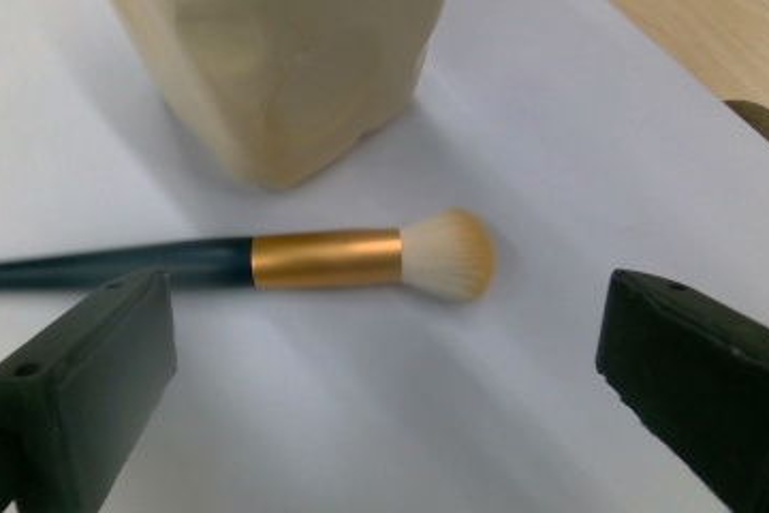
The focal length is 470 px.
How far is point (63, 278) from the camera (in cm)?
14.4
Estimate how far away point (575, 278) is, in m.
0.161
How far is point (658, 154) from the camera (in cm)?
17.9
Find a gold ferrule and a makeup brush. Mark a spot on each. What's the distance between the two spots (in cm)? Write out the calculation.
Gold ferrule: at (332, 259), depth ≈ 14.2 cm
Makeup brush: at (432, 255), depth ≈ 13.8 cm
Difference in the image plane ≈ 3.0 cm
Depth difference = 14.2 − 13.8 = 0.4 cm
Total distance = √(difference in the image plane² + depth difference²) = √(3.0² + 0.4²) = 3.0 cm
